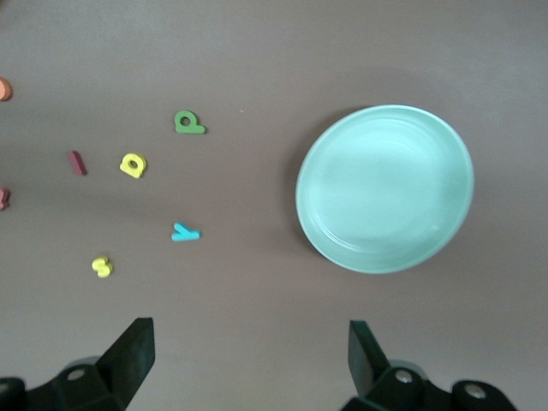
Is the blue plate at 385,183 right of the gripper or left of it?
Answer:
Right
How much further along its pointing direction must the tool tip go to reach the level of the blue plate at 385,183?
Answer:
About 23.4 cm
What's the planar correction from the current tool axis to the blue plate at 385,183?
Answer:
14.2 cm right; 6.0 cm up
